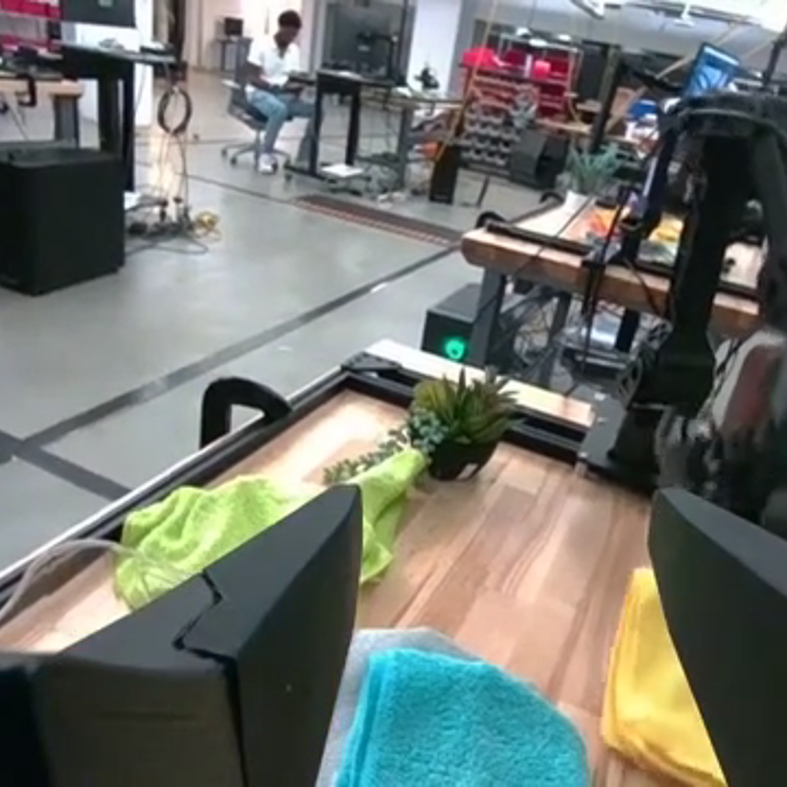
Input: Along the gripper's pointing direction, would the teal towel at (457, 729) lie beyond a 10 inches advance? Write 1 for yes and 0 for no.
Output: 0
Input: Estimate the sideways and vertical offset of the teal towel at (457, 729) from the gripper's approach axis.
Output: left 0.4 inches, down 10.0 inches
